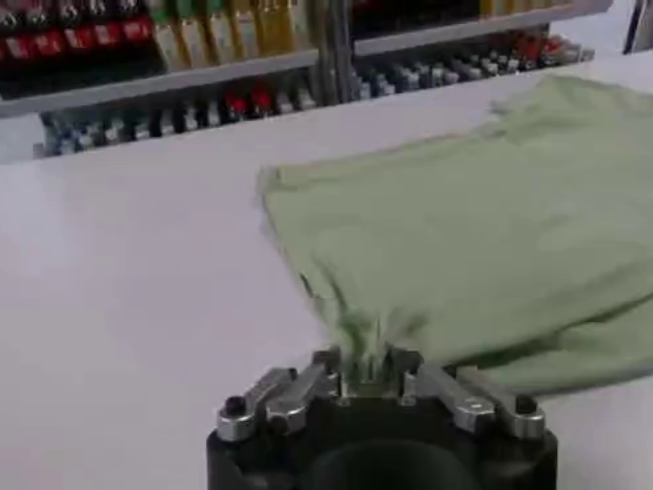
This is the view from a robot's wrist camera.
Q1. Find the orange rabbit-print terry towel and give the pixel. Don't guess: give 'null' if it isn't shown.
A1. null

